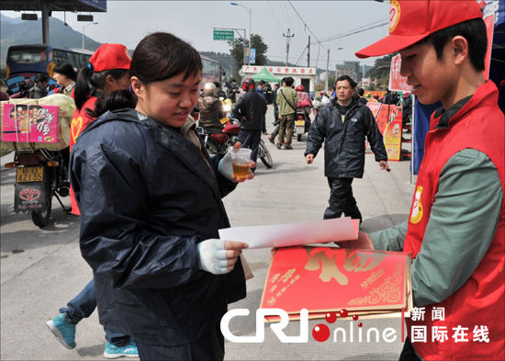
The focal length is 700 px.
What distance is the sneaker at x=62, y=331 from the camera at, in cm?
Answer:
about 374.9 cm
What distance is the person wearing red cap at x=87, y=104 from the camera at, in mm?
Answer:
about 3764 mm
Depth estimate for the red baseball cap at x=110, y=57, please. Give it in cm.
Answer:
about 364.9 cm
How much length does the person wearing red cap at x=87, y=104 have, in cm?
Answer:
about 164.6 cm
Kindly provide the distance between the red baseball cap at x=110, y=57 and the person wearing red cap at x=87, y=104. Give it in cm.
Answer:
about 29.9 cm
